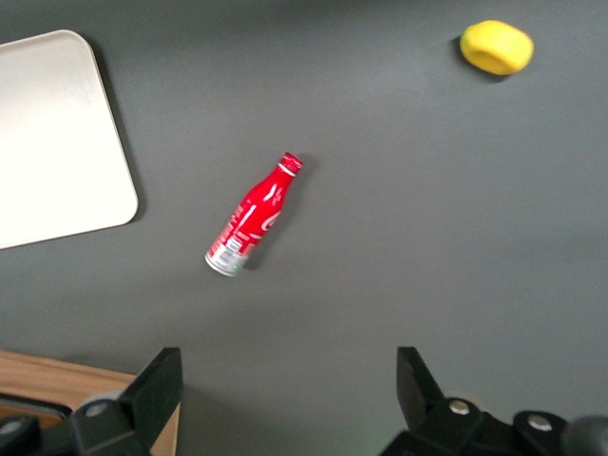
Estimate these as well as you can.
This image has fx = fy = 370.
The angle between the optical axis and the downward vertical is 13°.
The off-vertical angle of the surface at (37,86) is 88°.
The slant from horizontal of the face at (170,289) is 0°.
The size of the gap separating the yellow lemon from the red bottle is 237mm.
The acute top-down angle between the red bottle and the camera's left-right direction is 54°.
